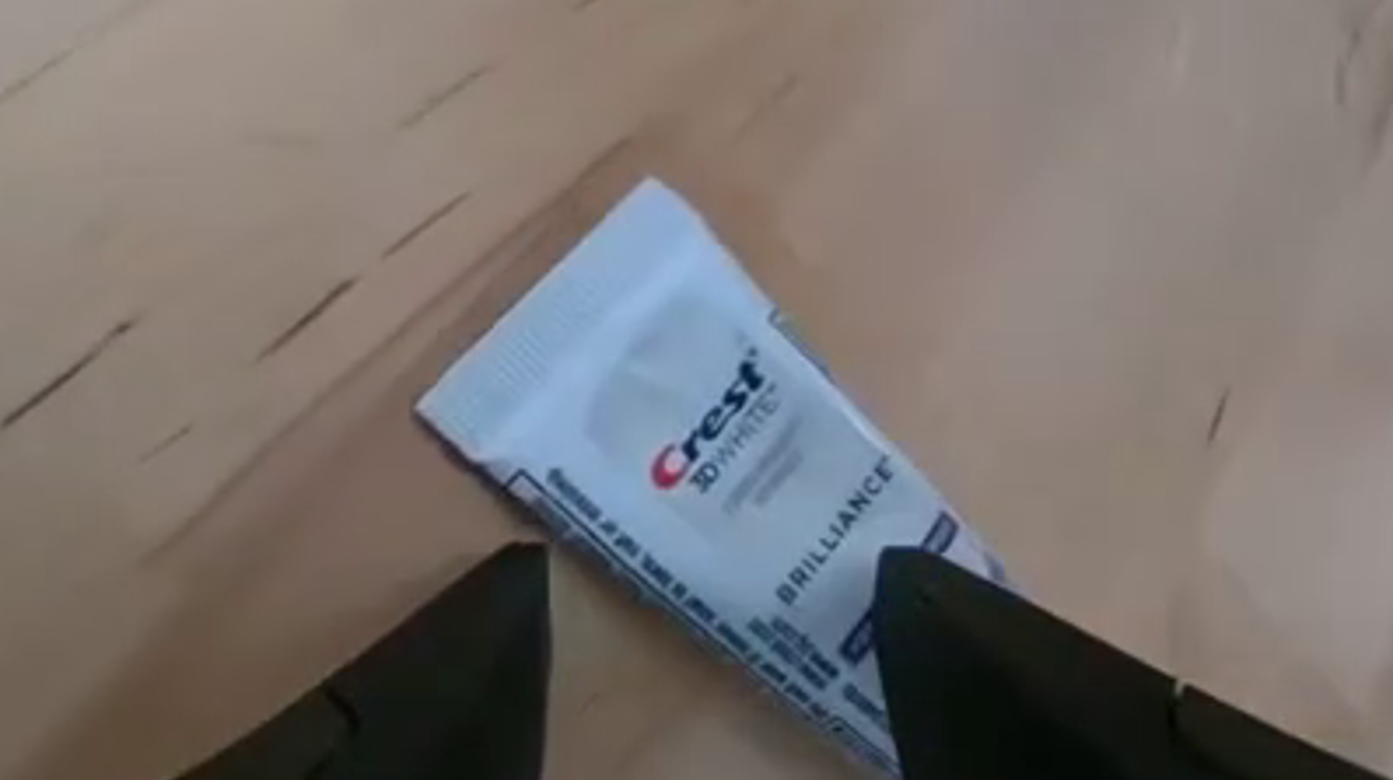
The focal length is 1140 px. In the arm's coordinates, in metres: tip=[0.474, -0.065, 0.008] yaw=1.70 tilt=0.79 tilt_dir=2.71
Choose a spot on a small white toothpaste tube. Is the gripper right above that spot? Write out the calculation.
Small white toothpaste tube: at (691, 470)
Where the gripper would land: (719, 606)
Gap right in the picture ≈ -0.004 m
Gap up in the picture ≈ 0.013 m
Picture right, in the arm's axes = (cos(yaw), sin(yaw)) = (cos(1.70), sin(1.70)) = (-0.129, 0.992)
Picture up, in the arm's axes = (-sin(yaw), cos(yaw)) = (-0.992, -0.129)
Move = gap right × picture right + gap up × picture up = -0.004 × (-0.129, 0.992) + 0.013 × (-0.992, -0.129) = (-0.012, -0.006) m
New position = tip + move = (0.474, -0.065) + (-0.012, -0.006) = (0.462, -0.071) m
Distance to move = √((-0.012)² + (-0.006)²) = 0.013 m
Lined up (within 0.02 m)? 0.013 < 0.02, so yes
